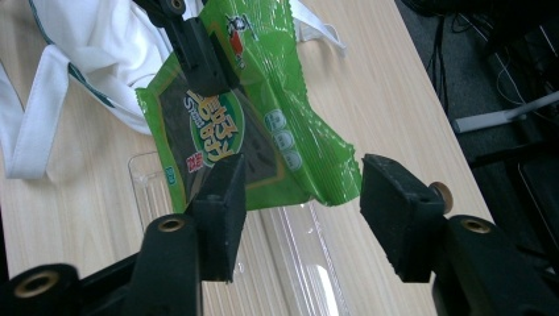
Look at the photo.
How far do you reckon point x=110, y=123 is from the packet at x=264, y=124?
26.6 cm
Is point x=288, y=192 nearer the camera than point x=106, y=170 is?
yes
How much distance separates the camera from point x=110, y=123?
32.5 cm
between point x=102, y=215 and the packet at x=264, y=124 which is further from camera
point x=102, y=215
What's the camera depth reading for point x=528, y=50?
159.9 cm
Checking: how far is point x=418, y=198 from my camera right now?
7.0 cm
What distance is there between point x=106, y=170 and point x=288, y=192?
25.9 cm
